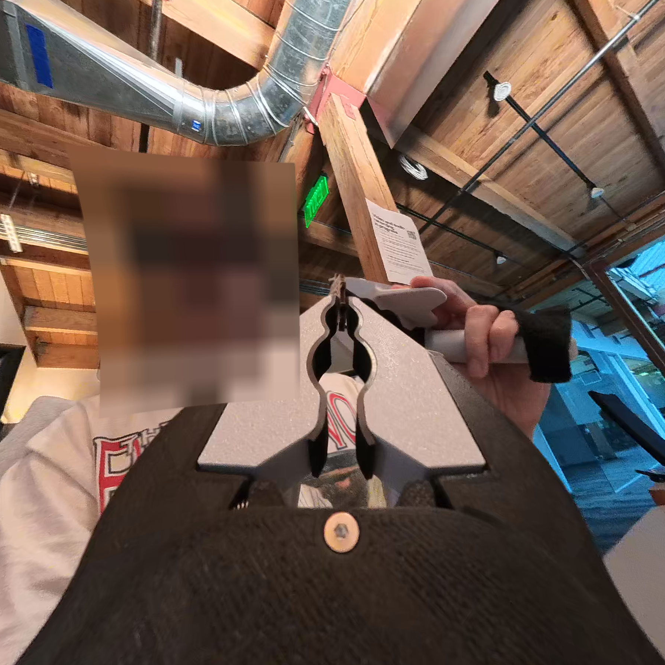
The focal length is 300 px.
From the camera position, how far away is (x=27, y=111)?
81.41 inches

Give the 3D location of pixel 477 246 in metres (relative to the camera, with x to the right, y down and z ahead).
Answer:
(2.071, -1.224, 4.115)

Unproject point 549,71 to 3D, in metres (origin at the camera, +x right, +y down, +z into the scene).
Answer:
(1.773, -2.130, 2.305)

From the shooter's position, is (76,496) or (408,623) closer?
(408,623)

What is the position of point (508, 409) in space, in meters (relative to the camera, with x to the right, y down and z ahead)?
(0.136, 0.058, 0.227)

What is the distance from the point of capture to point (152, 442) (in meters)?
0.071

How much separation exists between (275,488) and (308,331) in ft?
0.181

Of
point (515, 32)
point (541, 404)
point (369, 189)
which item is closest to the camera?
point (541, 404)

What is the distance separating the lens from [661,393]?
456.8 cm

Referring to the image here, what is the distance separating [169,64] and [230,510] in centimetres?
282.2

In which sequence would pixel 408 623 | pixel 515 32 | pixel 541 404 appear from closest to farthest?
pixel 408 623, pixel 541 404, pixel 515 32

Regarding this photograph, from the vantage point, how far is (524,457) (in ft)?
0.213

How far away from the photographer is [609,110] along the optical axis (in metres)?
2.669

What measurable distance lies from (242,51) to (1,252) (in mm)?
2853

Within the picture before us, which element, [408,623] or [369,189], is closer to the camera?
[408,623]

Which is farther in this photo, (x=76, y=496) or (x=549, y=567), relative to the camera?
(x=76, y=496)

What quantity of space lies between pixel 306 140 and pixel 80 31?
127.4cm

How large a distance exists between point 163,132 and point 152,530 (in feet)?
9.695

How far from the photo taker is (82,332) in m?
3.887

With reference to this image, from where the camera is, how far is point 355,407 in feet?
1.386

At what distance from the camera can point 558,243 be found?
13.092 ft

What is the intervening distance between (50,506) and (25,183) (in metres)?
3.410

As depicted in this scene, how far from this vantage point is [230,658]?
40 millimetres
